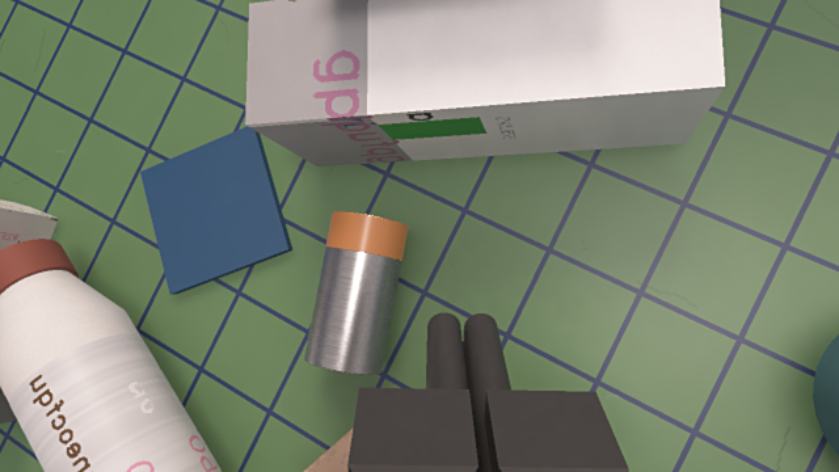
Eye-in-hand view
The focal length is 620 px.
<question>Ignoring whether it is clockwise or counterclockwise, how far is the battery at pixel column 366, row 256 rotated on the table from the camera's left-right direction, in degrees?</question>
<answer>79</answer>
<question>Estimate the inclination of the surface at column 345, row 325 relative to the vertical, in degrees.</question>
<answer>78</answer>
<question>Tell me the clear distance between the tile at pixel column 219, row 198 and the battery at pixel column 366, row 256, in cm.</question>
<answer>2.0</answer>
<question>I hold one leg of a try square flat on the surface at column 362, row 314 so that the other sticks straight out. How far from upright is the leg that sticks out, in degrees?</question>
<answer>33</answer>
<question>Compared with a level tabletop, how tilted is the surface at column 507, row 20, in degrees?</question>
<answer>0</answer>
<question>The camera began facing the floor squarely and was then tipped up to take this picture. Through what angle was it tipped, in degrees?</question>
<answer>15</answer>
